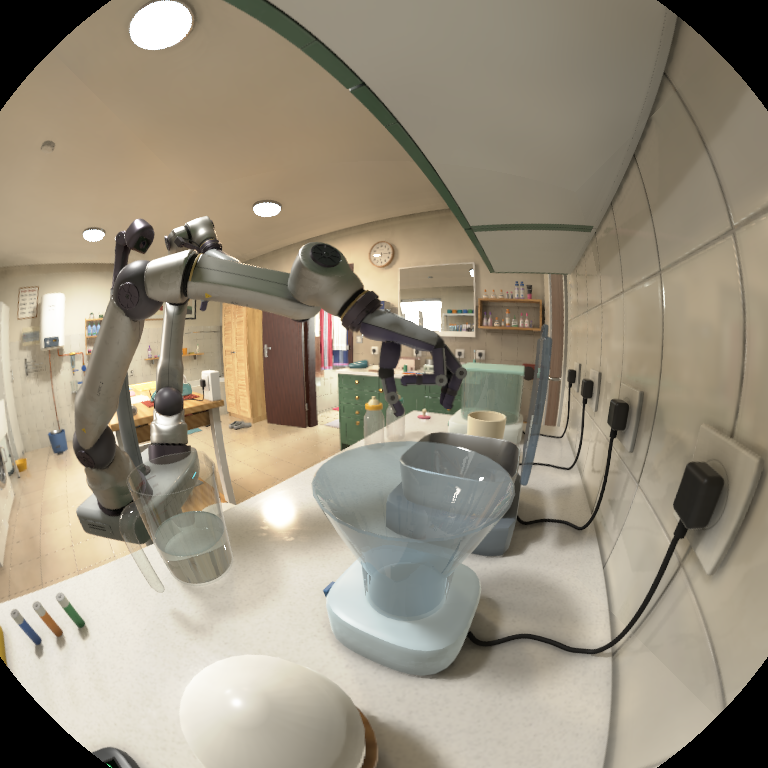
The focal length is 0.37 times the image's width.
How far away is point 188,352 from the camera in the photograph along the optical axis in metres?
4.08

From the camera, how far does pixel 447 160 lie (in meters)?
0.29

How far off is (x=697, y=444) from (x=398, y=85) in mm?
402

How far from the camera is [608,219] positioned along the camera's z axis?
1.097 feet

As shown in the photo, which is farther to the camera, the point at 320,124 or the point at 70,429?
the point at 70,429

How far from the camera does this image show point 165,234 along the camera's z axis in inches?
91.20

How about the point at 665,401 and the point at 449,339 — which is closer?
the point at 665,401

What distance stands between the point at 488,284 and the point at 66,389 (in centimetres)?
552.1

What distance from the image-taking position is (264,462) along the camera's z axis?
255.3cm

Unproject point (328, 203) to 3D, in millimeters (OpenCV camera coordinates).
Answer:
(-542, -1762, 2352)

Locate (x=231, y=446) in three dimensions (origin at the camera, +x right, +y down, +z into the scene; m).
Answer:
(-1.749, 0.717, 2.883)

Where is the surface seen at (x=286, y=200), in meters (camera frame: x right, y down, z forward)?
(-0.923, -1.738, 2.191)

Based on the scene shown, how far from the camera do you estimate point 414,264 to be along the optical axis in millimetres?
2721

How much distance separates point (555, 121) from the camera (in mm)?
168

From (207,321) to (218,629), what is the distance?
5.31 metres

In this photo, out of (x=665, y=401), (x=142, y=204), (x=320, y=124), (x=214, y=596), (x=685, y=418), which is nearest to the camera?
(x=685, y=418)

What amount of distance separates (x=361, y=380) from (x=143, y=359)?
368.6 centimetres

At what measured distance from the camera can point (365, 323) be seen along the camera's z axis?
365 mm

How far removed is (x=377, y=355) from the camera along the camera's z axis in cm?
307.6

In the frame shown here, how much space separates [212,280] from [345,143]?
1.81 m

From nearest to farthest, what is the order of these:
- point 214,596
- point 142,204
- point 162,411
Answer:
point 214,596
point 162,411
point 142,204

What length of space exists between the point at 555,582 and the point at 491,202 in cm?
59.1

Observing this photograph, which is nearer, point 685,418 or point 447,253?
point 685,418
